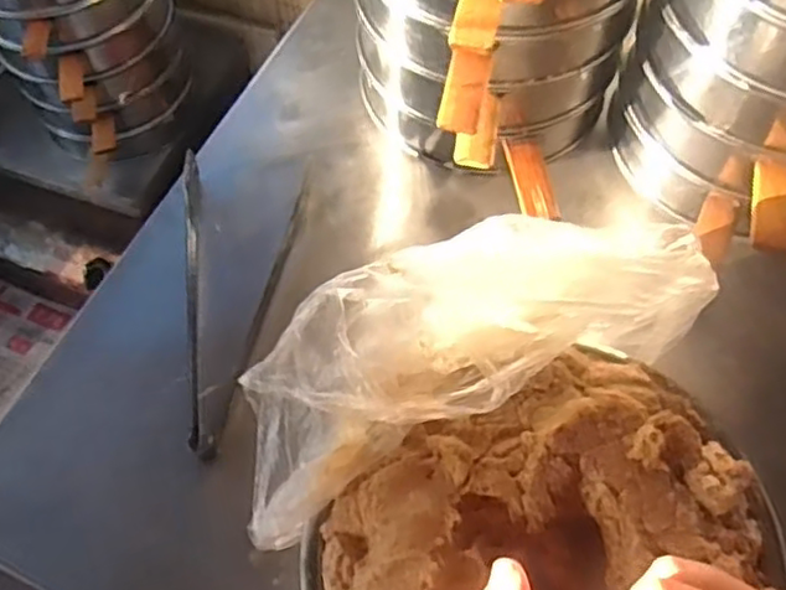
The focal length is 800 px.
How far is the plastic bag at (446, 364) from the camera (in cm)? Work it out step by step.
Endpoints: (247, 526), (718, 286)
Physical span ≈ 33.2 cm
Span in the image = √((718 - 247)² + (526 - 286)²) = 529 px
Depth = focal length × physical span / span in the image = 800 × 33.2 / 529 = 50.2 cm
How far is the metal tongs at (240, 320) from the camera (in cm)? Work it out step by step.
Endpoints: (194, 154), (194, 452)
Physical span ≈ 24.9 cm
Span in the image = 452 - 154 = 298 px
Depth = focal length × physical span / span in the image = 800 × 24.9 / 298 = 66.8 cm
